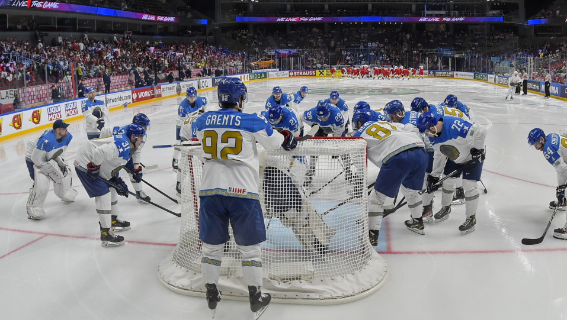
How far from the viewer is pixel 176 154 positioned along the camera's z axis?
370 inches

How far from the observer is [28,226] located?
7.20 meters

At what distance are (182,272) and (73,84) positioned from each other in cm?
1563

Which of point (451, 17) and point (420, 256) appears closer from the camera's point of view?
point (420, 256)

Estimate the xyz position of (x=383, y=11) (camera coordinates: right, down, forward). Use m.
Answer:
(10.09, -15.04, 51.59)

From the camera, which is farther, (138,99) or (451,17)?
(451,17)

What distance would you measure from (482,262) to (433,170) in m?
2.05

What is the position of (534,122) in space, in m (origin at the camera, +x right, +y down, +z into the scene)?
(8.11, -1.23, 16.26)

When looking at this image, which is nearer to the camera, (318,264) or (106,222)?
(318,264)

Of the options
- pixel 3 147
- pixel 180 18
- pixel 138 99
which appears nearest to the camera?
pixel 3 147

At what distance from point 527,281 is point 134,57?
2934 centimetres

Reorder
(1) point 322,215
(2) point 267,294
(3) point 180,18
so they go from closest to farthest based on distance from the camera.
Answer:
(2) point 267,294 < (1) point 322,215 < (3) point 180,18

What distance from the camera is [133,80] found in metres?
23.9

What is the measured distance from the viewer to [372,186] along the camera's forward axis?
267 inches

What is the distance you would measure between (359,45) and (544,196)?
143 feet

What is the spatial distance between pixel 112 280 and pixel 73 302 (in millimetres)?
500

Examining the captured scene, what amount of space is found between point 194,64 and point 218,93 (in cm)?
3169

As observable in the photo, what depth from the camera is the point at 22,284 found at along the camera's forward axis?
5.31 m

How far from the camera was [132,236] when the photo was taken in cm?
660

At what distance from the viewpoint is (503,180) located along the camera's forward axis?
29.8 feet

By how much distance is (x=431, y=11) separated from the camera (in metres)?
49.5

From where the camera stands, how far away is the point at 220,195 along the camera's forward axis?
4132mm

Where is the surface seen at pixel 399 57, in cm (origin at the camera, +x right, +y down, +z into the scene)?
(1055, -935, 4612)
